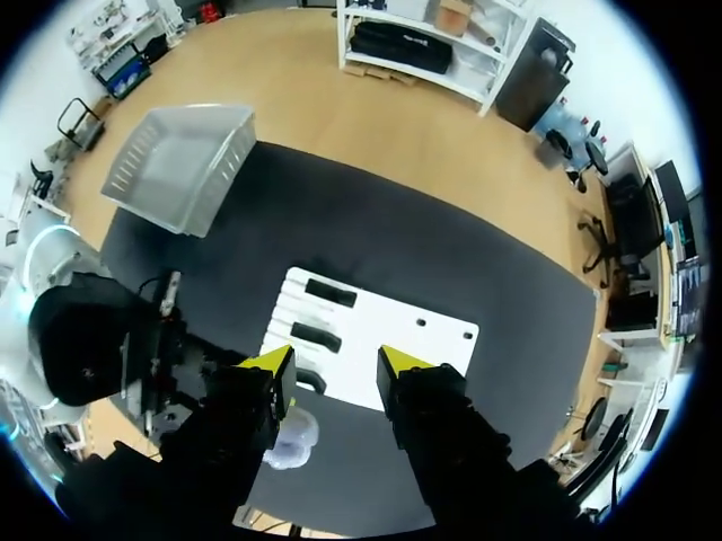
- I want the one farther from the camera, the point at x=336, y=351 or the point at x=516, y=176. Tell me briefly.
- Farther: the point at x=516, y=176
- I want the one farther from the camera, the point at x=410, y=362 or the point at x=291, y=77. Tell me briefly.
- Farther: the point at x=291, y=77
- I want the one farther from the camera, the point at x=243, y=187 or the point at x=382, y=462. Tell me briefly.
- Farther: the point at x=243, y=187
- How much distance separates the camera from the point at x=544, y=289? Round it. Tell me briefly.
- 0.33 m from the camera.
